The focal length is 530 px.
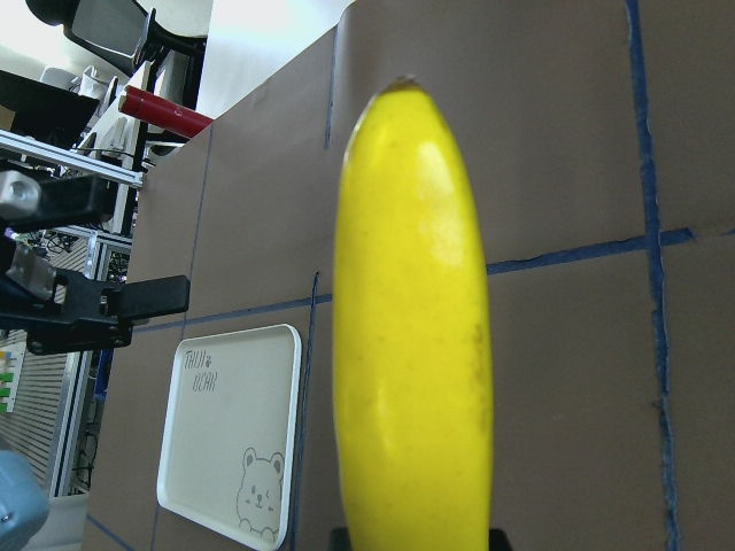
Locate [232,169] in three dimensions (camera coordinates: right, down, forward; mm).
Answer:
(-241, -185, 938)

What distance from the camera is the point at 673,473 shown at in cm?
32.6

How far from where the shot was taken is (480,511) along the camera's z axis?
11.3 cm

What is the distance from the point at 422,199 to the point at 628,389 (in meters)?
0.303

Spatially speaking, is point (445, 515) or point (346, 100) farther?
point (346, 100)

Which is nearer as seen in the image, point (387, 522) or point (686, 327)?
point (387, 522)

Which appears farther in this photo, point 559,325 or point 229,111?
point 229,111

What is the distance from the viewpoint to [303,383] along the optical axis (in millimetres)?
642

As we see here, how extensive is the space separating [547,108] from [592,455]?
280 millimetres

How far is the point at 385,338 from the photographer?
0.375 ft

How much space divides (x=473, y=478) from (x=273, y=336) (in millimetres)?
621

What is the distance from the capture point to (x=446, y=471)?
109 mm

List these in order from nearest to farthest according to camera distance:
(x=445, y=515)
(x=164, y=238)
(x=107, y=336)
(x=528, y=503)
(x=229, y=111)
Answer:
(x=445, y=515), (x=107, y=336), (x=528, y=503), (x=229, y=111), (x=164, y=238)

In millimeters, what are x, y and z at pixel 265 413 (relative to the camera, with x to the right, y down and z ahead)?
(-134, 182, 690)

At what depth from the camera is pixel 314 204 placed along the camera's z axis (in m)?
0.707

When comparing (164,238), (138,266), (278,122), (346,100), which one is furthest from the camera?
(138,266)

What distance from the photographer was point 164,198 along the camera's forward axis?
119.1 centimetres

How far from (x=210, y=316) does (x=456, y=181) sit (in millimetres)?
810

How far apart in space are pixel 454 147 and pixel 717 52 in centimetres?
33.1

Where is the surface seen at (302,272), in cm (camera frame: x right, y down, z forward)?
(-8.7, -0.1, 69.5)

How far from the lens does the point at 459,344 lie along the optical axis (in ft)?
0.375

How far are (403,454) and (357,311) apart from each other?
3.2 cm

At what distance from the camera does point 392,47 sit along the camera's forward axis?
64.3 cm
